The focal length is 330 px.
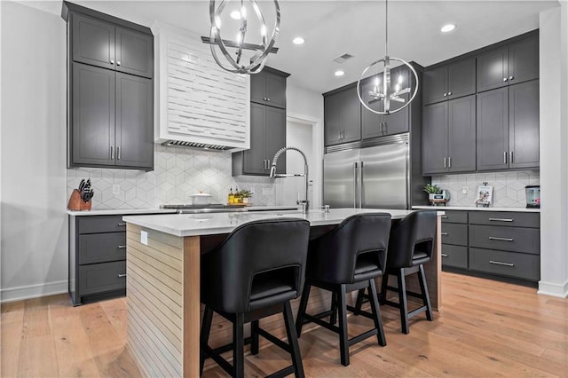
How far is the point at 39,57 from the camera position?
10.8 ft

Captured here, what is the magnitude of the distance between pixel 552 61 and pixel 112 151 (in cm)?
463

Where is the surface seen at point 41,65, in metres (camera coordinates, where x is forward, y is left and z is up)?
(3.29, 2.43, 1.24)

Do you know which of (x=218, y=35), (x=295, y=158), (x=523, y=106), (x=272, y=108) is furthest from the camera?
(x=295, y=158)

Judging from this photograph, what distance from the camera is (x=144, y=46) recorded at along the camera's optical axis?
3.62 meters

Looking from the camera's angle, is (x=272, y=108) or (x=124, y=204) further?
(x=272, y=108)

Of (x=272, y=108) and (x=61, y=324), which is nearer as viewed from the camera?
(x=61, y=324)

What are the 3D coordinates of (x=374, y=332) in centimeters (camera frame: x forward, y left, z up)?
(213, -59, -93)

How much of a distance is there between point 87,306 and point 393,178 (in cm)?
398

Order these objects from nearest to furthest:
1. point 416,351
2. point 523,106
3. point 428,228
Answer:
point 416,351
point 428,228
point 523,106

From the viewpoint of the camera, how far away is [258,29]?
3.68 meters

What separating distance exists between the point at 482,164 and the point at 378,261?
288 cm

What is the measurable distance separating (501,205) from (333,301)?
3144 mm

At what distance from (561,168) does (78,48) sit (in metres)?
4.98

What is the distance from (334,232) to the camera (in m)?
1.90

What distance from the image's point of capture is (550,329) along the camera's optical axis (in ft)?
8.05

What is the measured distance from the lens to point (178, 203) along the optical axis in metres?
4.18

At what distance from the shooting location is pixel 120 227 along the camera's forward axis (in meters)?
3.16

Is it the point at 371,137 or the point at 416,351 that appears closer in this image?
the point at 416,351

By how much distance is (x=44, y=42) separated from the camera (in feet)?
10.9

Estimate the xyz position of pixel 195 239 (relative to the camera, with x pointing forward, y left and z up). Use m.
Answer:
(1.46, 0.39, -0.22)

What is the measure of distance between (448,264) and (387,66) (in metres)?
2.91

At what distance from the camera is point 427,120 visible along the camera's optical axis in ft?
15.5
